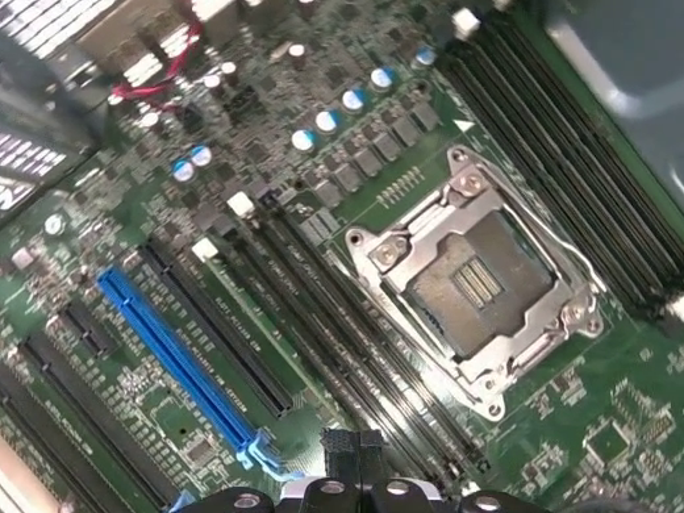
<question>How far back from the lens is the processor socket at (x=475, y=280) (inches)? Roughly is fine.</question>
<answer>9</answer>
<question>is the camera less than 10 in away from the spot at pixel (x=66, y=395)
True or false?</question>
<answer>True.</answer>
<question>is the spot at pixel (x=474, y=361) further away than 20 in from cam
True or false?</question>
<answer>False.</answer>
<question>In this picture, how far from the camera is the spot at pixel (x=670, y=57) (inches)? Roughly is fine.</question>
<answer>7</answer>
